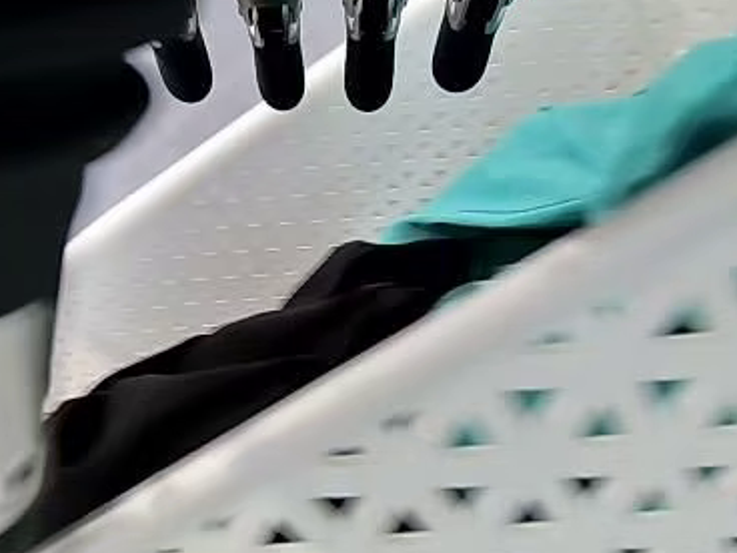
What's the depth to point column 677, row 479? 9.6cm
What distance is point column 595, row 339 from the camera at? 8.2cm
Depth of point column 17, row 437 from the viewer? 7.9cm
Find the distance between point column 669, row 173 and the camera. 8.9cm
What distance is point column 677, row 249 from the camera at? 7.0cm
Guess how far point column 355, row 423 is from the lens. 8.8cm
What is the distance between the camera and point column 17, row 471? 8.3cm
